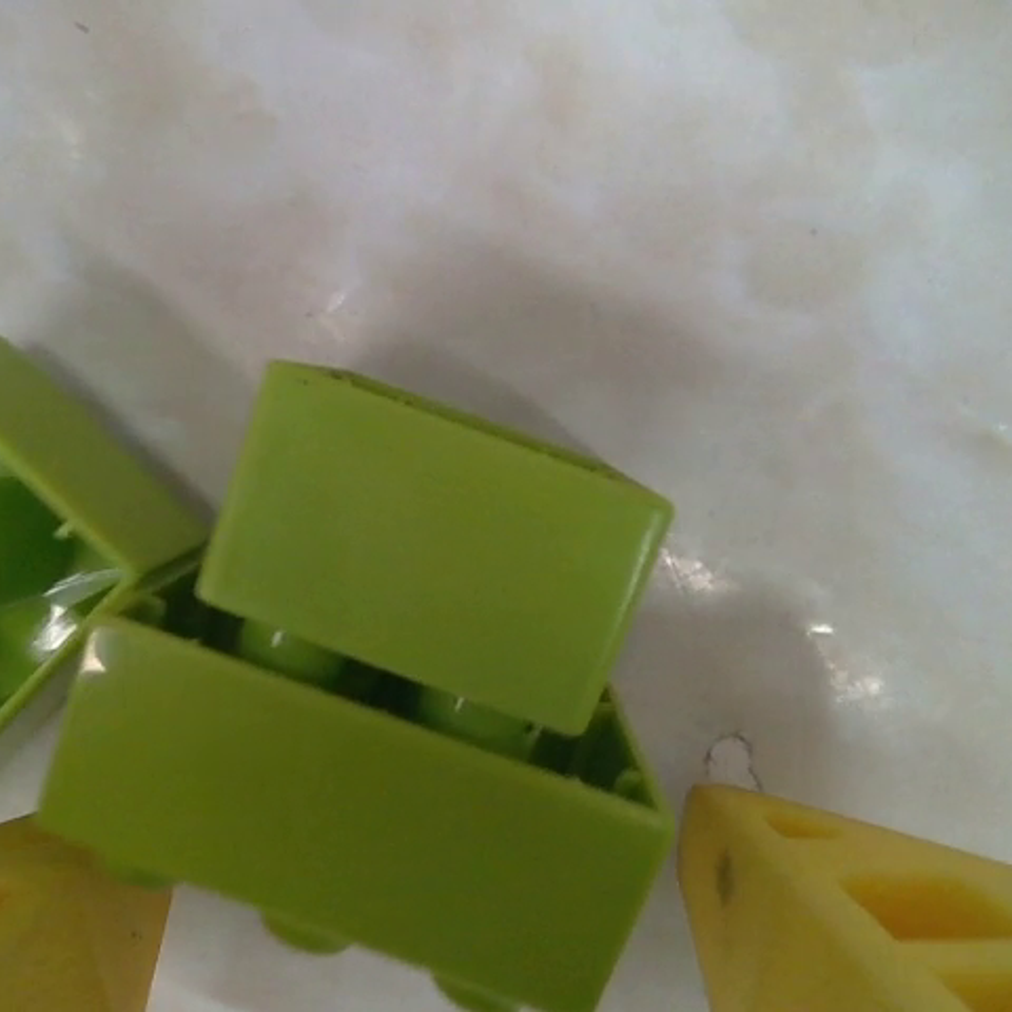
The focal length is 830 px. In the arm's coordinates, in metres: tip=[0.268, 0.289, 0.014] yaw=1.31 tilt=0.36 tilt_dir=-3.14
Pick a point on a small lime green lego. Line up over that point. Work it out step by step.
Small lime green lego: pixel (382, 753)
Where the gripper would land: (427, 828)
Error right in the picture: about -0.001 m
Error up in the picture: about 0.019 m
Picture right, in the arm's axes = (cos(yaw), sin(yaw)) = (cos(1.31), sin(1.31)) = (0.258, 0.966)
Picture up, in the arm's axes = (-sin(yaw), cos(yaw)) = (-0.966, 0.258)
Move = error right * picture right + error up * picture up = -0.001 * (0.258, 0.966) + 0.019 * (-0.966, 0.258) = (-0.019, 0.004) m
Goal = tip + move = (0.268, 0.289) + (-0.019, 0.004) = (0.249, 0.293) m
Length of the move = sqrt((-0.019)^2 + 0.004^2) = 0.019 m
Lined up before the move (within 0.02 m)? 0.019 < 0.02, so yes
